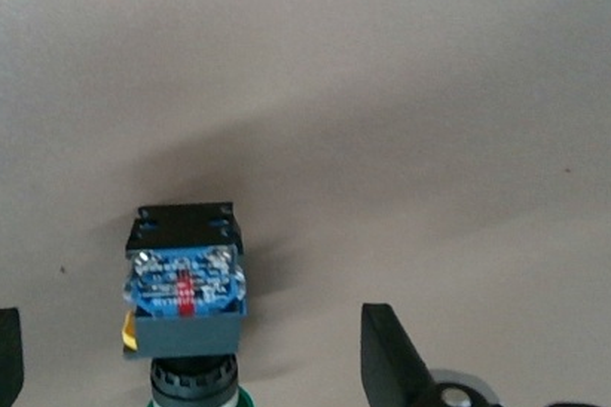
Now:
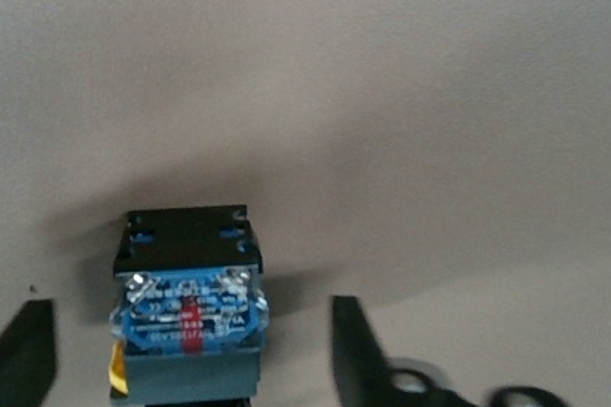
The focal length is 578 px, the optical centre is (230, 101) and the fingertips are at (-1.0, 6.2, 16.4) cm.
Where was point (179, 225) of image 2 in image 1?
[177, 216]
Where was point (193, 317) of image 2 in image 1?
[186, 287]
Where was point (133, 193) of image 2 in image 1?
[142, 192]
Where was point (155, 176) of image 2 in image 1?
[160, 177]
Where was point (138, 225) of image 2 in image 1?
[145, 216]
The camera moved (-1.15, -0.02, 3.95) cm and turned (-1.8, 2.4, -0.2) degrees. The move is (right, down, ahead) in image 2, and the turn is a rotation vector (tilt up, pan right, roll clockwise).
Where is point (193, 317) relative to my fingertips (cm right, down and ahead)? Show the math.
Match in image 1: (186, 287)
Lens distortion: small
With the camera's turn undone = (186, 287) rotated by (1.8, -2.4, 0.2) degrees = (161, 268)
Shift in y = 268 - 317 = -49 px
Pixels from centre = 268 - 101 = 167 px
Depth = (focal length * move down - pixels from centre * move ahead) / shift = (578 * (-0.02) - 167 * 3.95) / (-49) = (-11.56 - 659.65) / (-49) = -671.21 / (-49) = 13.7 cm
Right of the camera = (x - centre x) * depth / focal length = (193 - 230) * 13.7 / 578 = -0.9 cm
Down from the camera = (y - centre y) * depth / focal length = (317 - 101) * 13.7 / 578 = 5.1 cm
From the fingertips = (right, down, depth) - fingertips = (-0.9, 5.1, 13.7) - (-1.0, 6.2, 16.4) = (0.1, -1.1, -2.7) cm
Between the fingers? maybe
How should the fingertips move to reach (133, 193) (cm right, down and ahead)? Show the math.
Match in image 1: (142, 192)
Lens distortion: small
With the camera's turn undone = (142, 192) rotated by (1.8, -2.4, 0.2) degrees = (117, 174)
Shift in y = 174 - 193 = -19 px
Pixels from centre = 174 - 101 = 73 px
Depth = (focal length * move down - pixels from centre * move ahead) / shift = (578 * (-0.02) - 73 * 3.95) / (-19) = (-11.56 - 288.35) / (-19) = -299.91 / (-19) = 15.8 cm
Right of the camera = (x - centre x) * depth / focal length = (133 - 230) * 15.8 / 578 = -2.7 cm
Down from the camera = (y - centre y) * depth / focal length = (193 - 101) * 15.8 / 578 = 2.5 cm
From the fingertips = (right, down, depth) - fingertips = (-2.7, 2.5, 15.8) - (-1.0, 6.2, 16.4) = (-1.7, -3.7, -0.6) cm
Between the fingers? no
